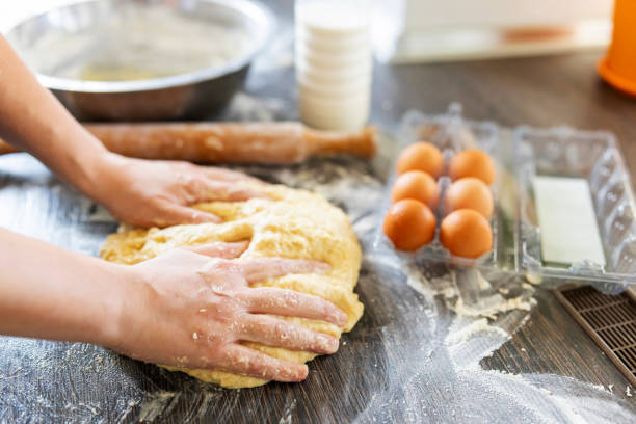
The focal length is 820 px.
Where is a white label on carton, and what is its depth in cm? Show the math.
Location: (567, 220)
Opposite edges: (552, 177), (580, 261)
Size in the image = sqrt((580 - 552)**2 + (261 - 177)**2) = 89 px
Physical size ~ 8.4 cm
Depth = focal length * physical size / size in the image = 820 * 8.4 / 89 = 77.4 cm
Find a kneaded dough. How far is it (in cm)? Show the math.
Location: (268, 239)
Opposite edges: (106, 239), (358, 266)
Size in the image = sqrt((358 - 106)**2 + (266 - 239)**2) = 253 px
Physical size ~ 21.6 cm
Depth = focal length * physical size / size in the image = 820 * 21.6 / 253 = 70.0 cm
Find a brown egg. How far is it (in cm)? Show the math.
Location: (409, 224)
Opposite edges: (386, 215), (434, 234)
Size in the image = sqrt((434 - 386)**2 + (234 - 215)**2) = 52 px
Physical size ~ 4.5 cm
Depth = focal length * physical size / size in the image = 820 * 4.5 / 52 = 71.0 cm
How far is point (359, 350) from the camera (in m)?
0.665
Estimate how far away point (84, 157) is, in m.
0.713
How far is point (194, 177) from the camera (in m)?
0.751
